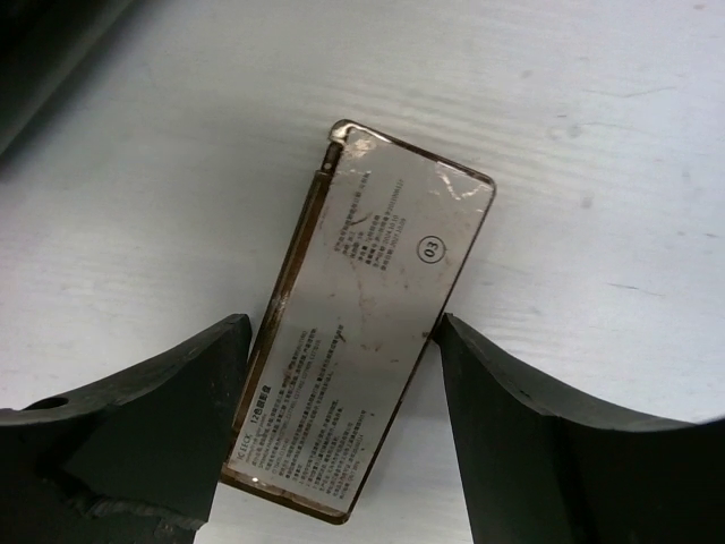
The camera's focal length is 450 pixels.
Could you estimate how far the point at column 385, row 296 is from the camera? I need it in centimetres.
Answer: Depth: 14 centimetres.
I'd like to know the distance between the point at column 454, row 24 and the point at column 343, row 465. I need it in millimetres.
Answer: That's roughly 143 millimetres.
